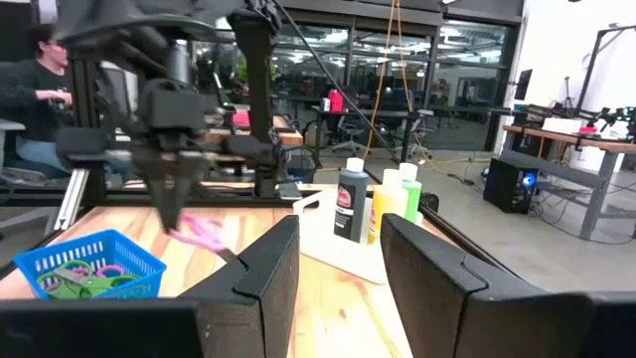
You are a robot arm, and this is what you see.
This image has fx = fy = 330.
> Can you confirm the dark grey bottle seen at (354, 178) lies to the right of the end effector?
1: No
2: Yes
2
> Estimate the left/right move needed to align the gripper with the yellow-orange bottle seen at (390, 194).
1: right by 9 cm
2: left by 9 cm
1
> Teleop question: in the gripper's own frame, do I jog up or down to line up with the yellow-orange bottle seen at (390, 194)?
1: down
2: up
1
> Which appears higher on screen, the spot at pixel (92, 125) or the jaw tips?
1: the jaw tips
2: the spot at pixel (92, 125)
2
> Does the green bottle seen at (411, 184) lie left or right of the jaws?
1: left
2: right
2
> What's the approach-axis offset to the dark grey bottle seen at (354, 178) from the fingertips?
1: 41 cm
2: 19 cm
1
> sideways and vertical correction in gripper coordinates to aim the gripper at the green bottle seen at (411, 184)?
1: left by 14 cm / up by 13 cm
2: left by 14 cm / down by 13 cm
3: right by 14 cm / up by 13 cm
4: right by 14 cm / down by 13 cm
4
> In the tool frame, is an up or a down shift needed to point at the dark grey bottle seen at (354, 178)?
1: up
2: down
2
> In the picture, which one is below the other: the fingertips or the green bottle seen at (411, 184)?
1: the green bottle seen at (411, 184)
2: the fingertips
2
